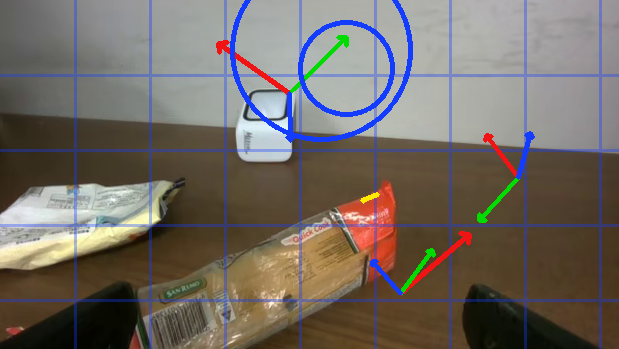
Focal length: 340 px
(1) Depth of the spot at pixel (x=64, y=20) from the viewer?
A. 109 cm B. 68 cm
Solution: B.
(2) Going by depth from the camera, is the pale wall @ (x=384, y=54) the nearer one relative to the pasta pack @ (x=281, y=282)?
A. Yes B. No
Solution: B.
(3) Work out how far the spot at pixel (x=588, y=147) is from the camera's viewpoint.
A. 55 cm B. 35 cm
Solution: A.
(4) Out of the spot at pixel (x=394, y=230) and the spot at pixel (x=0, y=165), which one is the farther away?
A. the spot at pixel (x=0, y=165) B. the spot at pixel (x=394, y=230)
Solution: A.
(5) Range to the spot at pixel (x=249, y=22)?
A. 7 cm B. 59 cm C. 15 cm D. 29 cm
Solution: B.
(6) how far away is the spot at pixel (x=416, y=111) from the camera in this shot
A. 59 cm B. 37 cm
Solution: A.
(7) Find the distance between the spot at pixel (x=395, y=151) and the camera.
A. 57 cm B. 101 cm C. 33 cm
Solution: A.
